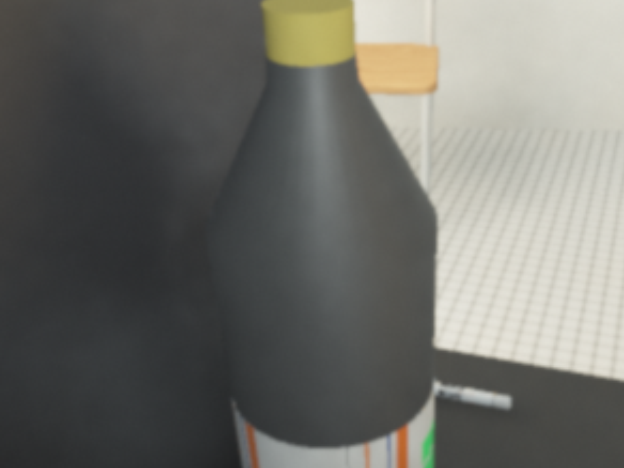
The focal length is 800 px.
As far as I can tell, the bottle located at 330,345 is 28 centimetres from the camera.
From the viewpoint of this photo, the spot at 78,112 is 31 centimetres away.
A straight line from the bottle located at 330,345 to the spot at 375,82 would be 212 centimetres long.
